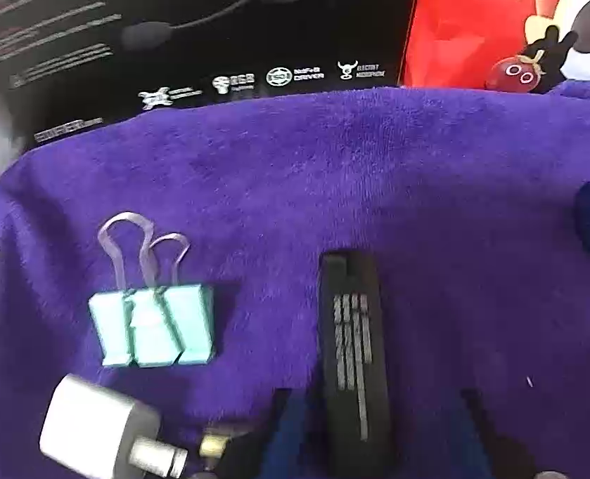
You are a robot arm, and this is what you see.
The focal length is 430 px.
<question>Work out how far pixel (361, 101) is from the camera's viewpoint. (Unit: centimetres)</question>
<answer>17</answer>
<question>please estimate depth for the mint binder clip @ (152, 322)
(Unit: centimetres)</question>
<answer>14</answer>
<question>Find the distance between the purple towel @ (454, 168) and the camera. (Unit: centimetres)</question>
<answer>18</answer>
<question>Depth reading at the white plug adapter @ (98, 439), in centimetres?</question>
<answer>11</answer>
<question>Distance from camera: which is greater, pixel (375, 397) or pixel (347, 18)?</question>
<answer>pixel (347, 18)</answer>
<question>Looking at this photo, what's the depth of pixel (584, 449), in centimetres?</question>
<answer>12</answer>
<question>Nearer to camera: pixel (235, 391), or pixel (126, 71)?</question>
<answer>pixel (235, 391)</answer>
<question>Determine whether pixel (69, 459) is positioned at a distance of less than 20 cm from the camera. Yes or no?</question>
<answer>yes</answer>
